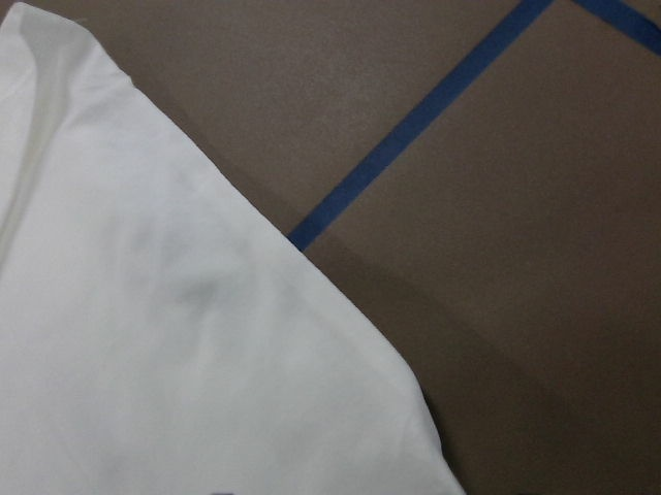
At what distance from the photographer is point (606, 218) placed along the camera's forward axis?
172 mm

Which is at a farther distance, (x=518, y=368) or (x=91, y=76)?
(x=91, y=76)

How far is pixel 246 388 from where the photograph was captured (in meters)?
0.187

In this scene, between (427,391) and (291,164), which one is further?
(291,164)

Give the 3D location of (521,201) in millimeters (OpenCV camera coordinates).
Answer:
(72, -17, 181)

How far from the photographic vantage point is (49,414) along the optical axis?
0.214 m

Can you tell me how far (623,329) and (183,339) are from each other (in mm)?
168

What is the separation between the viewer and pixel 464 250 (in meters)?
0.183

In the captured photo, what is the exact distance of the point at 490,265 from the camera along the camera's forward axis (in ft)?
0.588

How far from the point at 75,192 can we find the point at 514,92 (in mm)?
204

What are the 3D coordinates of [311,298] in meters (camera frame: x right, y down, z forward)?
(-0.008, 0.021, 0.190)

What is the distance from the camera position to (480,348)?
174 millimetres

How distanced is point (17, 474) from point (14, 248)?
0.347 ft

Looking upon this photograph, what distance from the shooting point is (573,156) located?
0.588 feet

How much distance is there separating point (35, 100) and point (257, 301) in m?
0.164

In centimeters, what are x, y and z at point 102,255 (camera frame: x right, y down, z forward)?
(-10.7, 0.4, 22.3)

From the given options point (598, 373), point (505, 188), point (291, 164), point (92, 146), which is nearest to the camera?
point (598, 373)

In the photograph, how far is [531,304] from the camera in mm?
172

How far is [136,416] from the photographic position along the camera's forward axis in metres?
0.201

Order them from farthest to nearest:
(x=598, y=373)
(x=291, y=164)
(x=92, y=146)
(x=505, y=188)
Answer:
(x=92, y=146), (x=291, y=164), (x=505, y=188), (x=598, y=373)

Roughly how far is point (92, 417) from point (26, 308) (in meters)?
0.064

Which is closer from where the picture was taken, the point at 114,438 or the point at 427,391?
the point at 427,391
